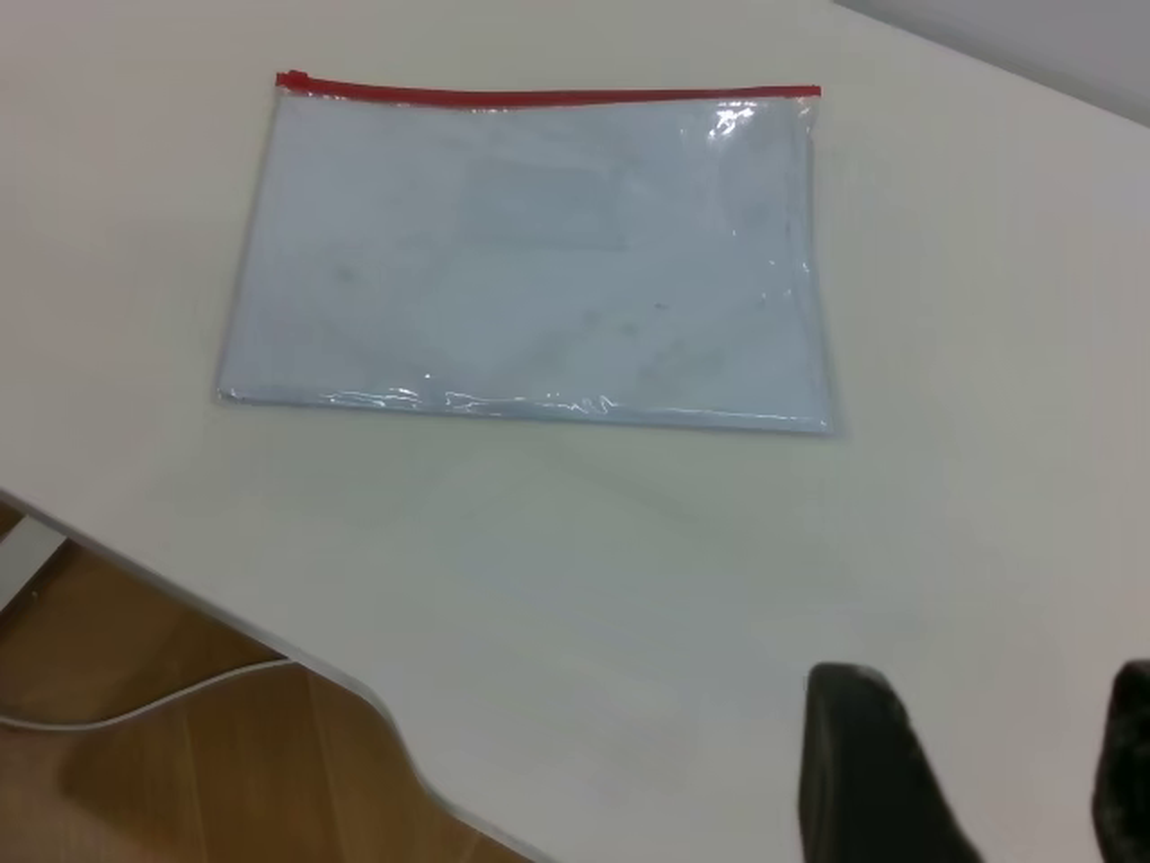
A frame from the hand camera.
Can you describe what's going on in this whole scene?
A clear plastic pouch with a red strip along its top edge lies flat on a white tabletop. Dark gripper fingers reach in at the lower right. Past the table's curved edge, a brown wooden floor with a pale cable is visible at the lower left.

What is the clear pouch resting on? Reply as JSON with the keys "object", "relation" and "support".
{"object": "clear pouch", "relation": "on", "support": "white table"}

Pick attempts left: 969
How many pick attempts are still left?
969 pick attempts

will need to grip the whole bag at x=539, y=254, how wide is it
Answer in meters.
0.317 m

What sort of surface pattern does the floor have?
Brown wood-like planks

